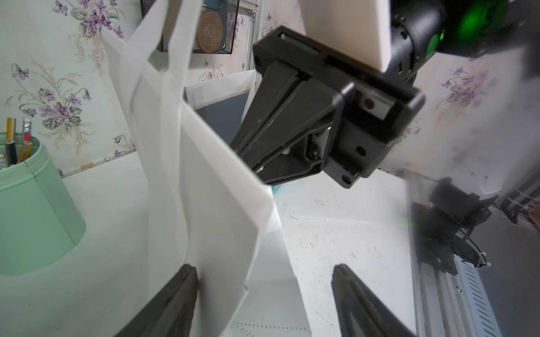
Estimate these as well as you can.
The approach-axis offset between the TCP and the turquoise basket at 42,222 is 133 mm.
The left-right offset of the turquoise basket at 42,222 with respect to the end effector is 303 mm left.
